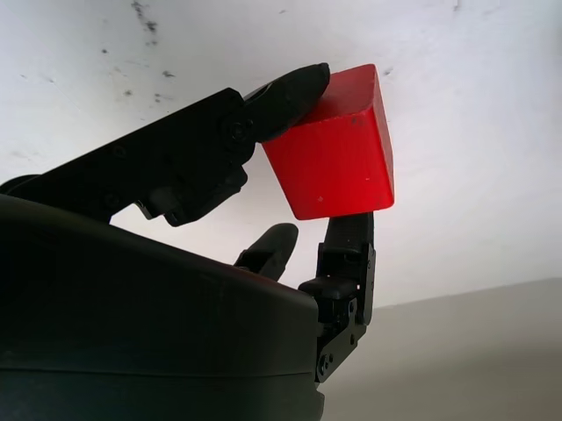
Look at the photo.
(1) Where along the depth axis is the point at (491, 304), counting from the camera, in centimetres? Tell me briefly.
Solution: Depth: 86.1 cm.
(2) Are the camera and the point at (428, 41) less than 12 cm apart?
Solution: No.
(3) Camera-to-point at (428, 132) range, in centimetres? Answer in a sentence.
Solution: I'd estimate 31.7 cm.
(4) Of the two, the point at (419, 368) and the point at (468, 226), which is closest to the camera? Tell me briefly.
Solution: Going with the point at (468, 226).
